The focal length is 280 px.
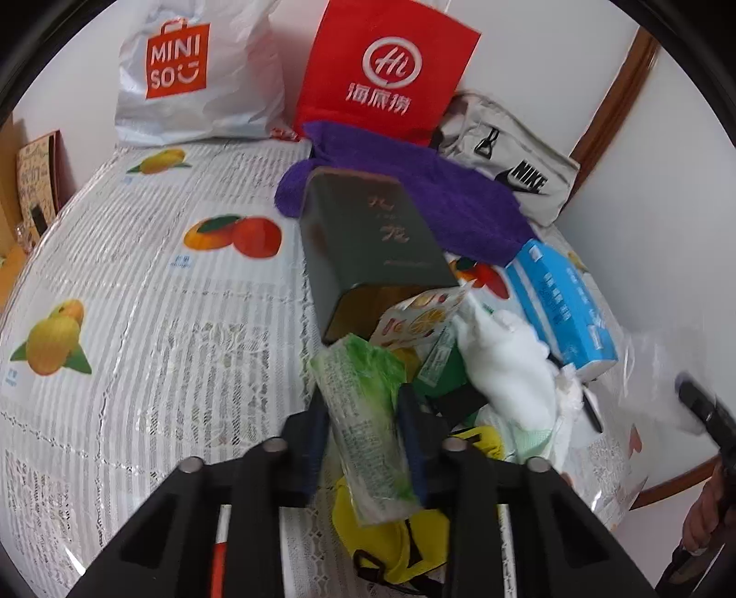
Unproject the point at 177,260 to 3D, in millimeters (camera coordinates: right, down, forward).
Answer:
(-140, -44, 177)

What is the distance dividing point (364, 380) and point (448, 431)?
0.04 metres

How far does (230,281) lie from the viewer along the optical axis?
0.600 ft

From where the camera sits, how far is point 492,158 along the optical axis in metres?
0.40

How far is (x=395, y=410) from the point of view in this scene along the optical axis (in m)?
0.10

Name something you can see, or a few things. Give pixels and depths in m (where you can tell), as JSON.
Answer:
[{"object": "purple towel", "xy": [437, 189], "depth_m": 0.368}, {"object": "grey Nike bag", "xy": [511, 166], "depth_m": 0.400}, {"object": "dark green tin", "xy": [368, 239], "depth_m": 0.155}, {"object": "red paper bag", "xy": [387, 69]}, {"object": "blue tissue pack", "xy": [561, 304], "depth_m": 0.229}, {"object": "green tissue packet", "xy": [357, 368], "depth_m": 0.107}]

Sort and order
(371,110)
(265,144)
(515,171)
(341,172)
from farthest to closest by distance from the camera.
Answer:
1. (515,171)
2. (371,110)
3. (265,144)
4. (341,172)

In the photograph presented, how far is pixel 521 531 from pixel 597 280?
79.2 centimetres

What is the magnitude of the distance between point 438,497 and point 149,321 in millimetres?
184

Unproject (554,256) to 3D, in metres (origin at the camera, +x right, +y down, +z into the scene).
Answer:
(0.216, -0.071, 0.263)

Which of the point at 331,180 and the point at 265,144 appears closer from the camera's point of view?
the point at 331,180

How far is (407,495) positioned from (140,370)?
156 millimetres

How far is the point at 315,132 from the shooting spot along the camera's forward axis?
293 mm

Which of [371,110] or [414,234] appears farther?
[371,110]

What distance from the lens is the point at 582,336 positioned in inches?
7.99

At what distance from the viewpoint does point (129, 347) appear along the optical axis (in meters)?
0.13

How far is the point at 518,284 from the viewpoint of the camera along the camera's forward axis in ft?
0.95

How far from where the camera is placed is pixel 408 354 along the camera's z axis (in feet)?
0.65
